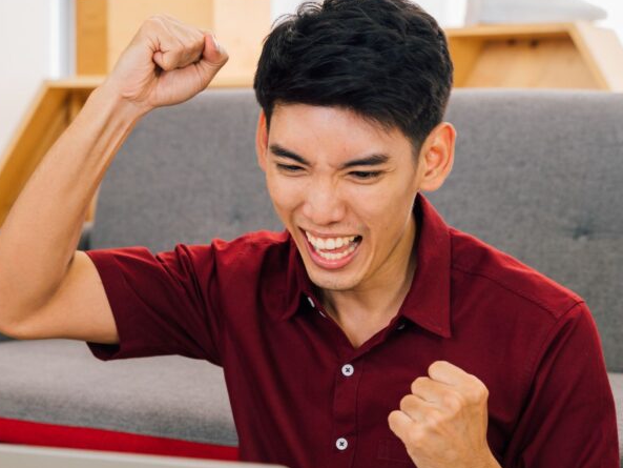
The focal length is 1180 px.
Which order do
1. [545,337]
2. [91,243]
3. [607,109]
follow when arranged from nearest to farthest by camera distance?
[545,337]
[607,109]
[91,243]

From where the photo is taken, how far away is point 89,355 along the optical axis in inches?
83.8

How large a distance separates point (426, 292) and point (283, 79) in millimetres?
258

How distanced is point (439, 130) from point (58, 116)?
252cm

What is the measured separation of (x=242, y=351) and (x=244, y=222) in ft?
3.36

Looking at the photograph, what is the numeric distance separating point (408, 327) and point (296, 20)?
33cm

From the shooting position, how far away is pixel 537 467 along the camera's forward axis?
1122 mm

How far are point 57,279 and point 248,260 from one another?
216mm

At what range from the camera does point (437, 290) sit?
3.93ft

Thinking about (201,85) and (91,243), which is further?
(91,243)

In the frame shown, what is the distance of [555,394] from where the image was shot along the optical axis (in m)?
1.14

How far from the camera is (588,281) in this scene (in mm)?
2033

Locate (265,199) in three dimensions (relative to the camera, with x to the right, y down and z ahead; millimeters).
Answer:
(-90, -68, 2299)

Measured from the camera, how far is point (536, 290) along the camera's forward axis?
3.87 ft

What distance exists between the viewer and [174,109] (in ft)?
7.92

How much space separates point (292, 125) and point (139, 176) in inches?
52.0

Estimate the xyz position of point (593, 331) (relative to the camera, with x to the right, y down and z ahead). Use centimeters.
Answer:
(27, 9, 115)

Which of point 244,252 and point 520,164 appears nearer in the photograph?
point 244,252

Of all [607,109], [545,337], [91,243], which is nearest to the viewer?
[545,337]

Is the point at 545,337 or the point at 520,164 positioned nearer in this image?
the point at 545,337

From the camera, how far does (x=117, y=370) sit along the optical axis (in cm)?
200

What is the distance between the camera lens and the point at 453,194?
2120 millimetres

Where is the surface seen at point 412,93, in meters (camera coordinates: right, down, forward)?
(0.10, -0.14, 1.15)
